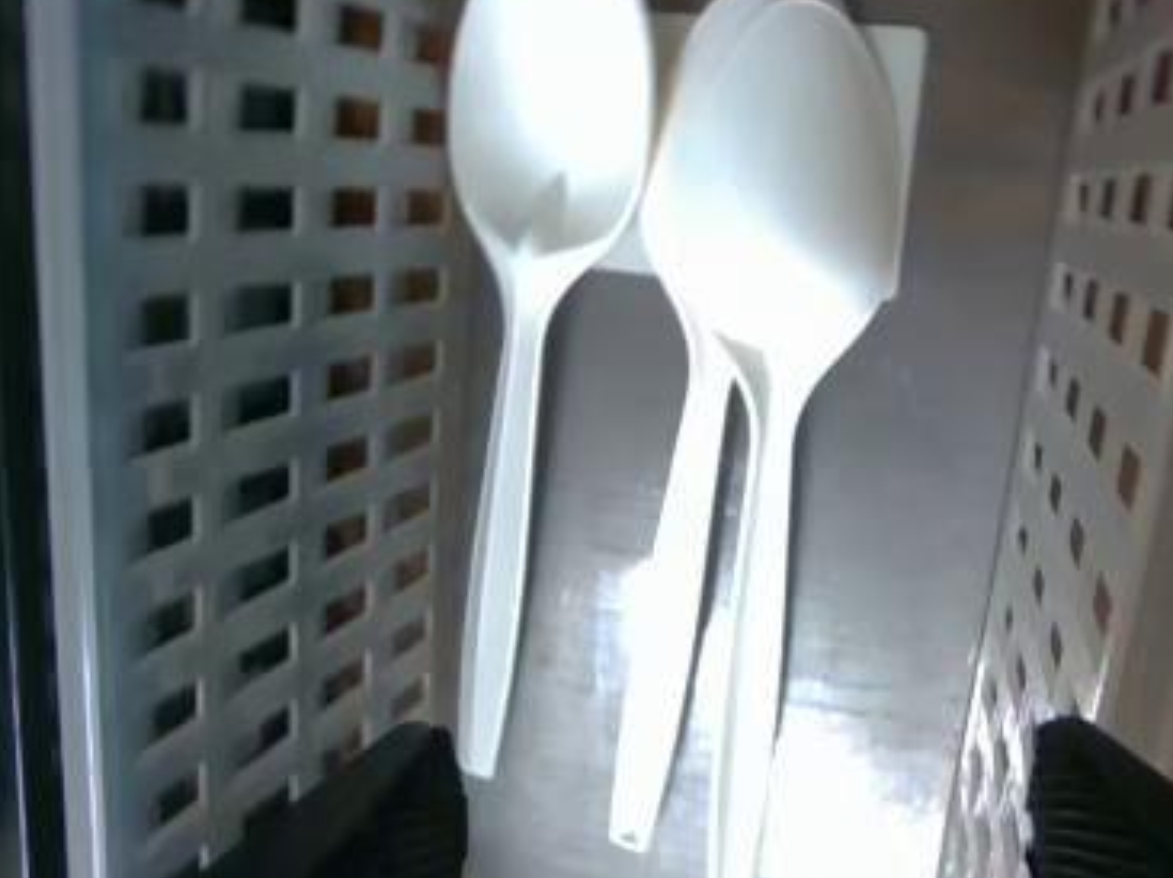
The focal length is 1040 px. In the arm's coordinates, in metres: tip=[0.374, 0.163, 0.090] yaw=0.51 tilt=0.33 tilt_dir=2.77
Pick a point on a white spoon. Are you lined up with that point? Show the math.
White spoon: pixel (549, 142)
Going straight down, the gripper lands at: (848, 523)
Gap right in the image ≈ -0.051 m
Gap up in the image ≈ 0.068 m
Image right, in the arm's axes = (cos(yaw), sin(yaw)) = (cos(0.51), sin(0.51)) = (0.873, 0.488)
Image up, in the arm's axes = (-sin(yaw), cos(yaw)) = (-0.488, 0.873)
Move = gap right × image right + gap up × image up = -0.051 × (0.873, 0.488) + 0.068 × (-0.488, 0.873) = (-0.078, 0.034) m
Goal = tip + move = (0.374, 0.163) + (-0.078, 0.034) = (0.296, 0.197) m
Distance to move = √((-0.078)² + 0.034²) = 0.085 m
Lined up (within 0.02 m)? 0.085 ≥ 0.02, so no
